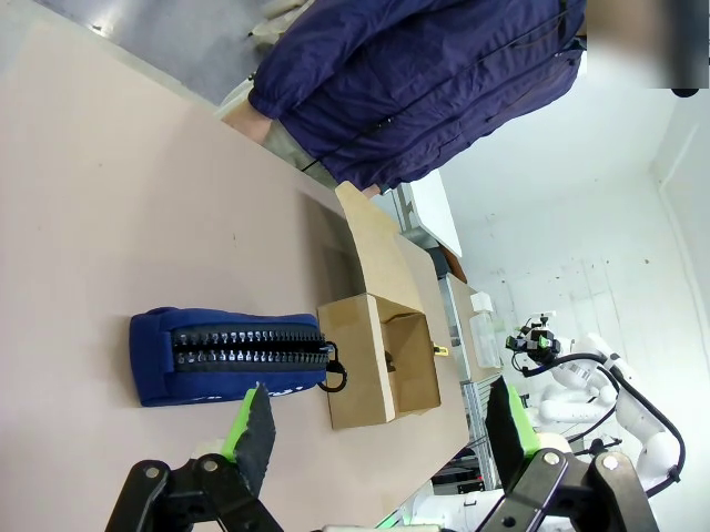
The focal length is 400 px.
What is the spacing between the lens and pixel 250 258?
0.50m

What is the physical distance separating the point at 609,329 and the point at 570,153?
4.780ft

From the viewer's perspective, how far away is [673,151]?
2.42 meters

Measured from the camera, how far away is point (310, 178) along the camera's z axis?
691 mm

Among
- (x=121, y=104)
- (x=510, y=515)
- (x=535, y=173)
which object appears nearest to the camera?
(x=510, y=515)

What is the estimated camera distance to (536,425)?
1.84m

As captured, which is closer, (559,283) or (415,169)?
(415,169)

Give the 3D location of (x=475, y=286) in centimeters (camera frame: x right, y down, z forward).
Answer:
(106.3, 12.8, 346.7)

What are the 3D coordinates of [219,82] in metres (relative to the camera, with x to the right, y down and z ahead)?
(-0.602, -0.836, 1.570)

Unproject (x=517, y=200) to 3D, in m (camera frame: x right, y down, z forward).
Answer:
(1.372, -0.611, 3.189)

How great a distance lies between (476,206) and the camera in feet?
10.71

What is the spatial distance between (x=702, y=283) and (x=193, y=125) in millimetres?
3625

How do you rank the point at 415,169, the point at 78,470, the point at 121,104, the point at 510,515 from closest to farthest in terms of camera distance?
the point at 510,515, the point at 78,470, the point at 121,104, the point at 415,169

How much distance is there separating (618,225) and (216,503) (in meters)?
3.68

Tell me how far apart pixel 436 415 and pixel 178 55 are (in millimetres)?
1598

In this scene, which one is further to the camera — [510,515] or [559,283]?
[559,283]

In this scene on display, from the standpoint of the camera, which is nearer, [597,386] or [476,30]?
[476,30]

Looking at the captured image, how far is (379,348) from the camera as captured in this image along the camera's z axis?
1.789 feet

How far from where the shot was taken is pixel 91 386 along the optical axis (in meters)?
0.27

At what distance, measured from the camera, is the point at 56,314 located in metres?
0.26

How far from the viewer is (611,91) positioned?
212.6 cm

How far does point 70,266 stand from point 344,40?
1.536 ft

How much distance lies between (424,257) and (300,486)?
848 mm
